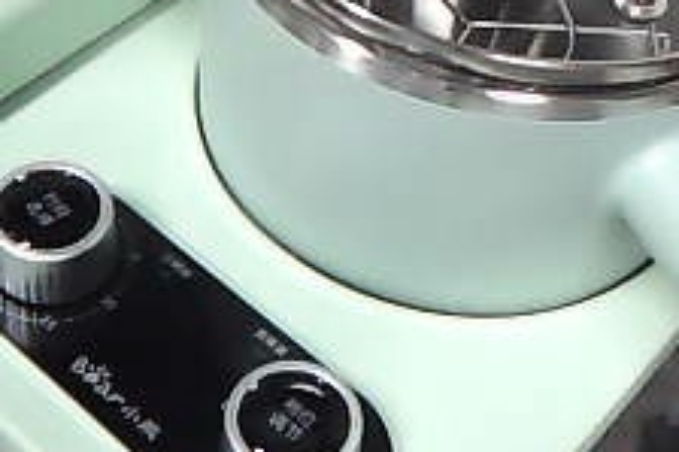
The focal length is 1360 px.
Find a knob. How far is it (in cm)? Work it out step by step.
Position in the image: (295, 420)
Opposite edges: (222, 442), (359, 442)
Apparent size = 359 − 222 = 137 px
True size ≈ 3.1 cm
Depth = focal length × true size ÷ apparent size = 1360 × 3.1 ÷ 137 = 30.8 cm
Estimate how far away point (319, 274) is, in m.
0.368
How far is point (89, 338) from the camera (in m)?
0.347
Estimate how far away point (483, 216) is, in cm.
32.9
